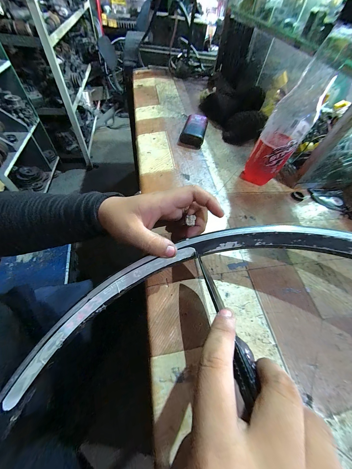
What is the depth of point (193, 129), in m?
0.360
